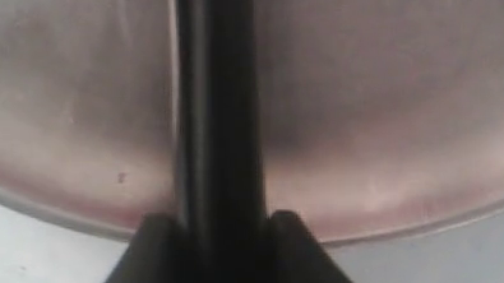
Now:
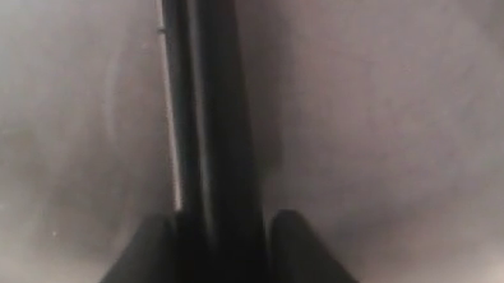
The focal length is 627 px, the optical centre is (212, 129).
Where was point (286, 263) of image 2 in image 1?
on the gripper
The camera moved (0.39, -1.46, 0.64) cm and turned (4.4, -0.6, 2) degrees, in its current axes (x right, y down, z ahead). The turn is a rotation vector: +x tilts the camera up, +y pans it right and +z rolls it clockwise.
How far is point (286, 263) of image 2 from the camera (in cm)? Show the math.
In image 1: it moves with the camera, so can't triangulate
Depth by eye: about 9.8 cm
